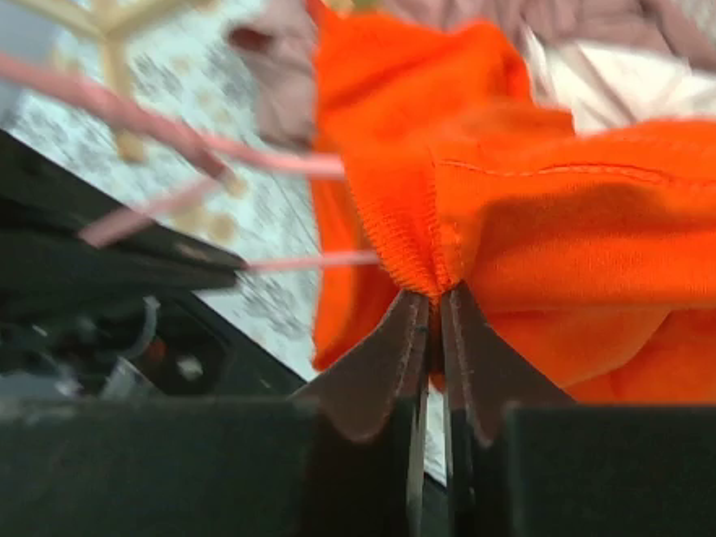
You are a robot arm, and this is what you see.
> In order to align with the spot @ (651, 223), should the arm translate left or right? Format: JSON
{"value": "right"}
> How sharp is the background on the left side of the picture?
Blurry and out of focus
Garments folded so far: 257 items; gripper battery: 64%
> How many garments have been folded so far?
So far, 257 items have been folded.
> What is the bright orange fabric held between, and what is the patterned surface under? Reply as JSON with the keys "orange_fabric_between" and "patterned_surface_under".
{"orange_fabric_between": "the dark gripper fingers", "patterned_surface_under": "the fabrics"}
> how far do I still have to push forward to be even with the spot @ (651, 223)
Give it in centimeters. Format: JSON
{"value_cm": 2.4}
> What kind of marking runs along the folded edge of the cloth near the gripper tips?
A line of stitching runs along the edge, like a sewn hem.
